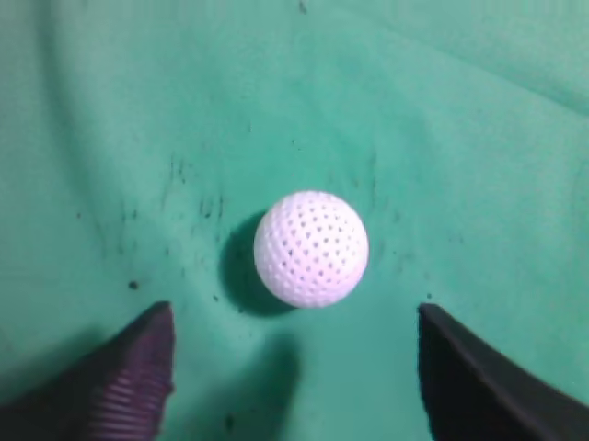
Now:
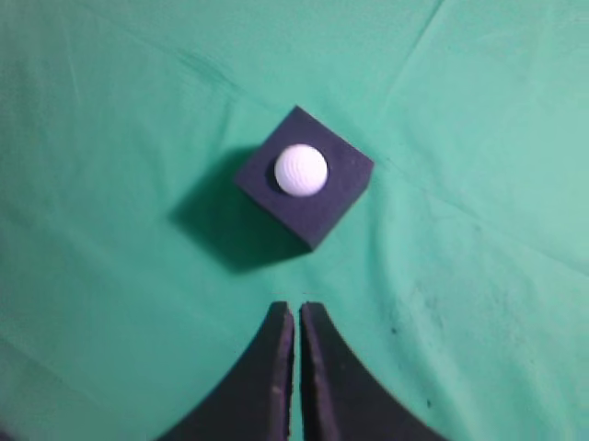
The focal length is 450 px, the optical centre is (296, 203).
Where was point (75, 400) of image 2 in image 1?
out of view
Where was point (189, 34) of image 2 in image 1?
out of view
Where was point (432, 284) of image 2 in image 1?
[208, 164]
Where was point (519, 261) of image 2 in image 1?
[388, 86]
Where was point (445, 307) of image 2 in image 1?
[243, 209]
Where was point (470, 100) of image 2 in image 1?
out of view
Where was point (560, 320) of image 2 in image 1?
[470, 198]
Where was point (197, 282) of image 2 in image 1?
out of view
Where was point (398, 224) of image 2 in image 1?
[112, 33]
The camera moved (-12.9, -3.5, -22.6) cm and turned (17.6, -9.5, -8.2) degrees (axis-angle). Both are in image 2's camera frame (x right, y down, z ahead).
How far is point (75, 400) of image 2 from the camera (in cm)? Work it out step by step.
Match in image 1: out of view, so can't triangulate
Depth: about 41.6 cm
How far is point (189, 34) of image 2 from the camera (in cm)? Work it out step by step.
Match in image 1: out of view, so can't triangulate
Depth: about 49.2 cm
